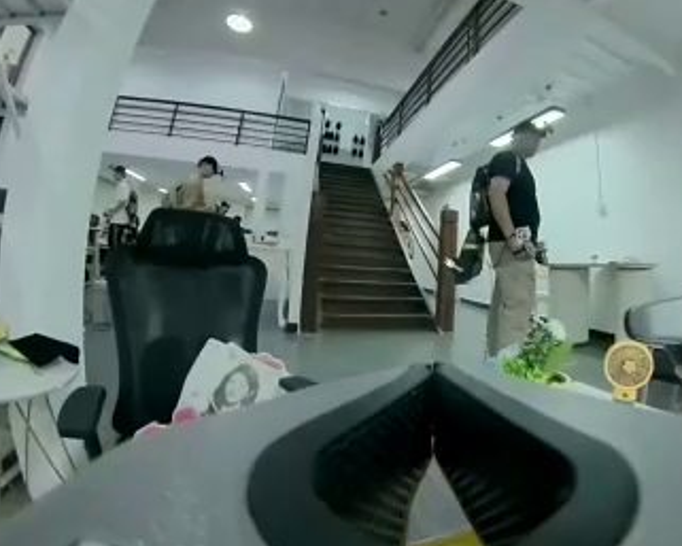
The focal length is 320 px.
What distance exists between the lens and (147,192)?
655.0 centimetres

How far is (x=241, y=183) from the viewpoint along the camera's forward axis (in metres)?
6.747

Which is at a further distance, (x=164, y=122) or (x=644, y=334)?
(x=164, y=122)

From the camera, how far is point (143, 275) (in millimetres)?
975

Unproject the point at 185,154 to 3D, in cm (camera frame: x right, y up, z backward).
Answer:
(-313.5, 218.7, -607.1)

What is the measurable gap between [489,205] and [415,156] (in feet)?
11.605

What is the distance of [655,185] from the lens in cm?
176.6

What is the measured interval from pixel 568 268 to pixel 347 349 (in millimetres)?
2082

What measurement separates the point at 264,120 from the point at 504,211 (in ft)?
20.436

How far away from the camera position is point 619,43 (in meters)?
1.493

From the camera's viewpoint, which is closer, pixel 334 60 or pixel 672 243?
pixel 672 243

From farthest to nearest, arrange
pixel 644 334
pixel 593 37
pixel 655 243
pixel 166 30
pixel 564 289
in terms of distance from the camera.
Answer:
pixel 166 30
pixel 564 289
pixel 655 243
pixel 593 37
pixel 644 334

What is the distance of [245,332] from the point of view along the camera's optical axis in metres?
1.117

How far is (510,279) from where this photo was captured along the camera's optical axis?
1.638 metres

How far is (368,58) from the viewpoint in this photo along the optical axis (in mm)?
6004

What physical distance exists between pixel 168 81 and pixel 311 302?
6.124 m

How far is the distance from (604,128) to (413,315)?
2786 mm

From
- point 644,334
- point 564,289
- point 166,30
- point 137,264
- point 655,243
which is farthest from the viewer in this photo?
point 166,30

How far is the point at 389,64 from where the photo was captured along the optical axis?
605.3 centimetres

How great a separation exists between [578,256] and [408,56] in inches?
227.91

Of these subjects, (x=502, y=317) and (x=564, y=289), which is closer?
(x=502, y=317)

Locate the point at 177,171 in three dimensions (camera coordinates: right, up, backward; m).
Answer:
(-3.353, 1.897, -6.254)

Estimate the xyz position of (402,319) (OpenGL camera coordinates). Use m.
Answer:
(0.609, -0.487, -3.276)
